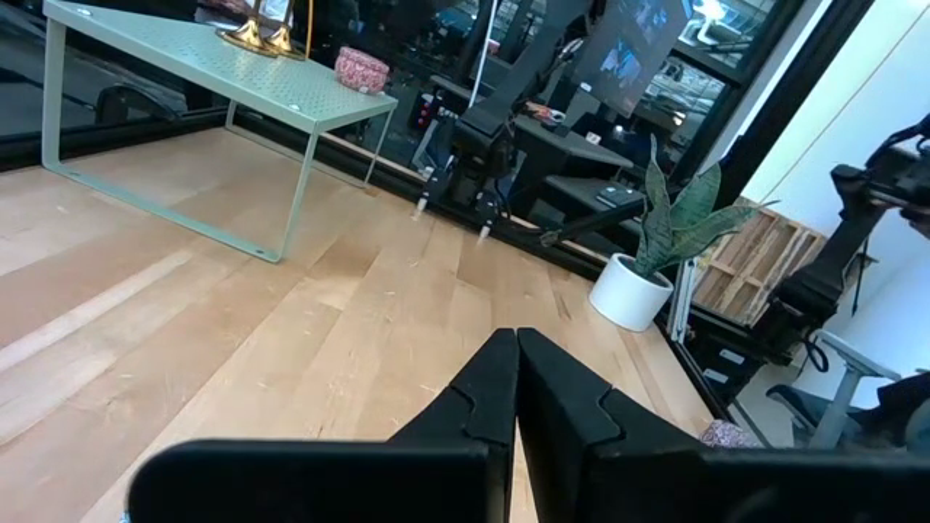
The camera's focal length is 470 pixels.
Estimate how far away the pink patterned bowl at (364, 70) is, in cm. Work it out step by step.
Physical size ≈ 6.4 cm
Opposite edges: (335, 61), (385, 81)
Size in pixels = √((385 - 335)² + (81 - 61)²) = 54 px
Distance = focal length × physical size / size in pixels = 470 × 6.4 / 54 = 55.7 cm
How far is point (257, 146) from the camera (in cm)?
66.4
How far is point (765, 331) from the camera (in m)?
0.77
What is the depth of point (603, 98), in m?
1.22
